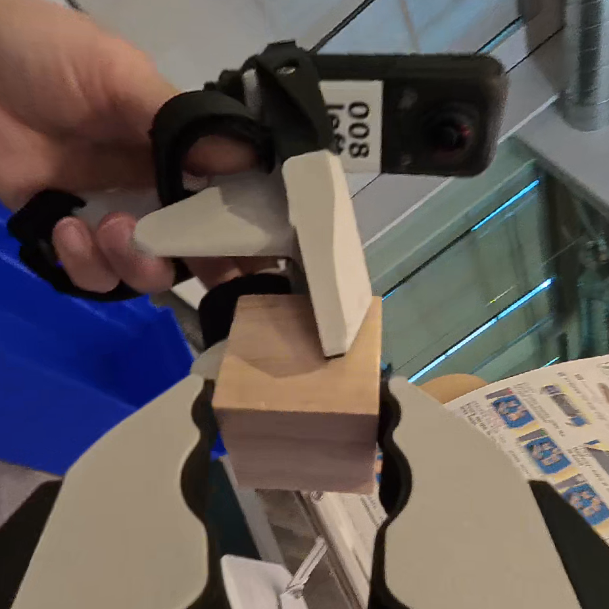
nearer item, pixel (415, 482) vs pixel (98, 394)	Pixel (415, 482).
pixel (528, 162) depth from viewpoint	374cm.
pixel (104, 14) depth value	266cm.
